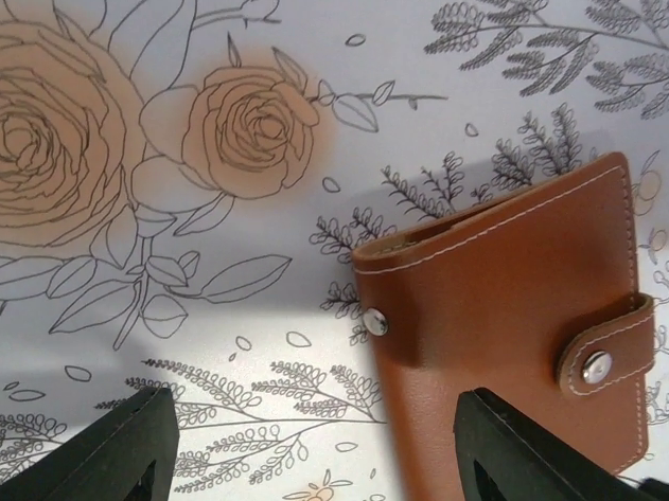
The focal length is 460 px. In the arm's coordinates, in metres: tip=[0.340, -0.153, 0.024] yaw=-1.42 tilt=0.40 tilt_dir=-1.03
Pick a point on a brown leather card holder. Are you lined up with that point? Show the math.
Brown leather card holder: pixel (505, 300)
Spot straight below the gripper: (292, 370)
Error right in the picture ≈ 0.049 m
Error up in the picture ≈ 0.016 m
Picture right, in the arm's axes = (cos(yaw), sin(yaw)) = (cos(-1.42), sin(-1.42)) = (0.150, -0.989)
Picture up, in the arm's axes = (-sin(yaw), cos(yaw)) = (0.989, 0.150)
Move = error right · picture right + error up · picture up = 0.049 · (0.150, -0.989) + 0.016 · (0.989, 0.150) = (0.023, -0.046) m
Target = tip + move = (0.340, -0.153) + (0.023, -0.046) = (0.363, -0.199) m
Distance to move = √(0.023² + (-0.046)²) = 0.051 m
Lined up (within 0.02 m)? 0.051 ≥ 0.02, so no
